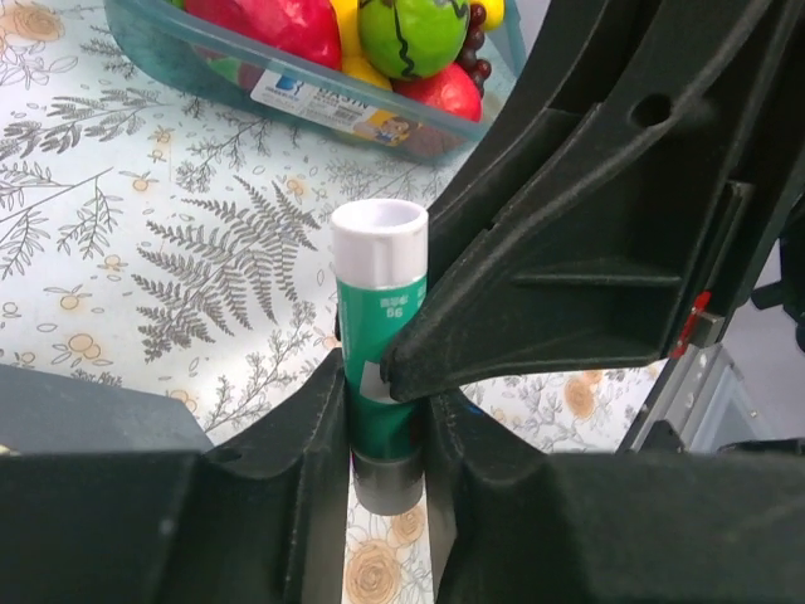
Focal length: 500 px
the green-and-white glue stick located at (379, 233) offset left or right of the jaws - Left: 1 millimeter.
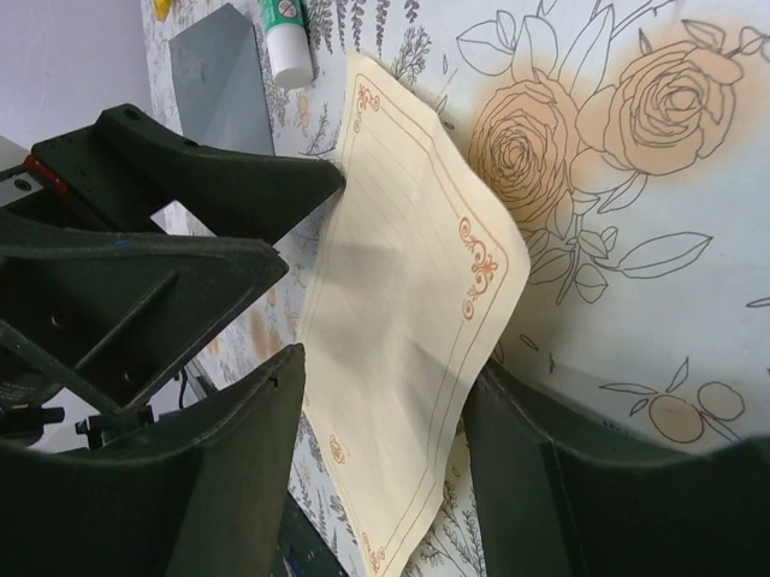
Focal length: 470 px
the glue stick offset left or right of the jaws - Left: 47 millimeters.
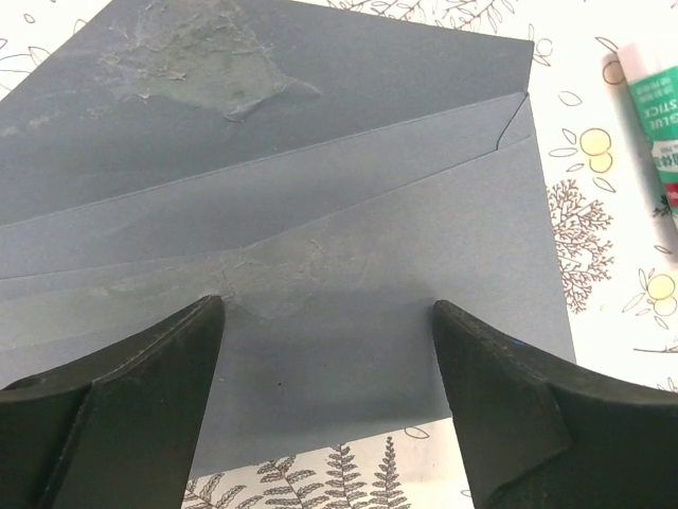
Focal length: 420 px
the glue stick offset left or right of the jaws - Right: 101 millimeters.
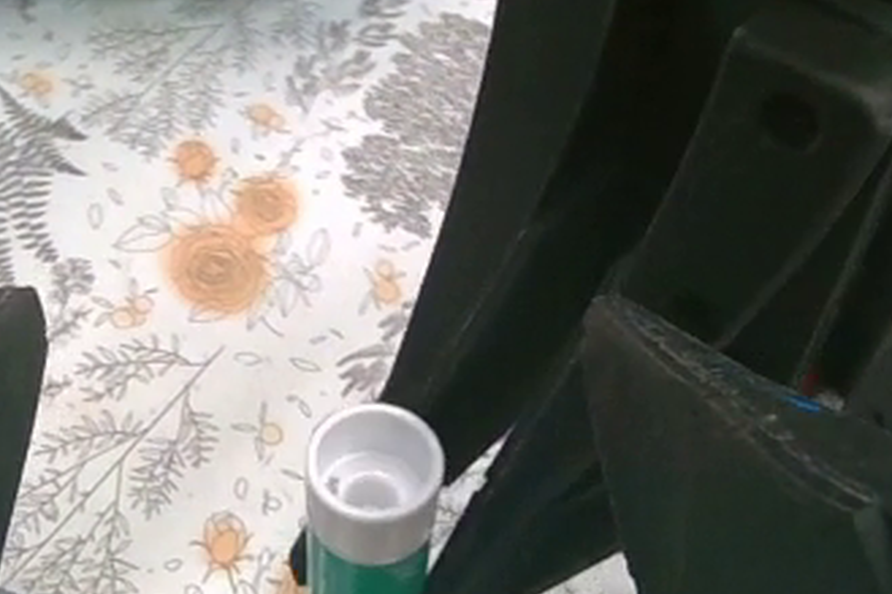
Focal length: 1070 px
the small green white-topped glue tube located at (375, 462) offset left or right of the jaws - Right: 9 millimeters.
